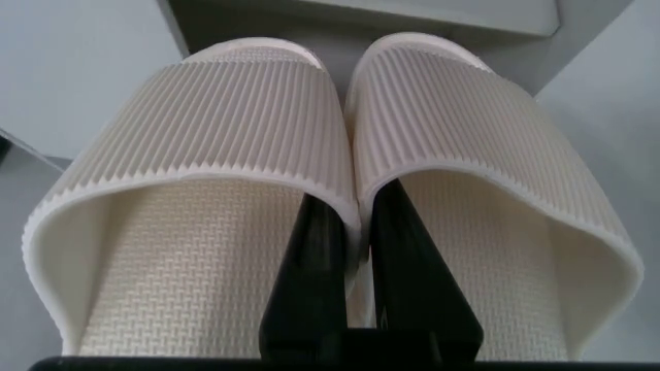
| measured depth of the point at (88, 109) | 30.0 centimetres |
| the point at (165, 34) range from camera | 22.5 centimetres |
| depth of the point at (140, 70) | 25.5 centimetres |
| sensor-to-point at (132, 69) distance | 25.4 centimetres |
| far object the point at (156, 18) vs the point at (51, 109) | the point at (51, 109) |
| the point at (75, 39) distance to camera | 23.0 centimetres |
